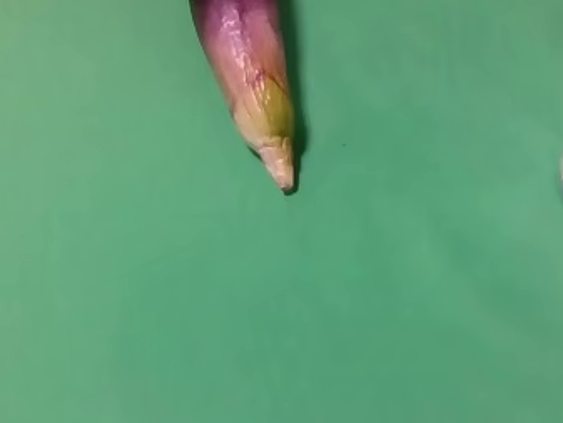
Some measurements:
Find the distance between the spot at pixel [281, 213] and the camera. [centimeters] 42.4 cm
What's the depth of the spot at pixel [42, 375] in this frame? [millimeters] 384 mm
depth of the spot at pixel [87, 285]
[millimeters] 406 mm
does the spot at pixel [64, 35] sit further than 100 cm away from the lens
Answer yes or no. No
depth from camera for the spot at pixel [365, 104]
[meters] 0.457 m
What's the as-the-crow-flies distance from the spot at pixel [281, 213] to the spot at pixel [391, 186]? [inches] 1.9 in
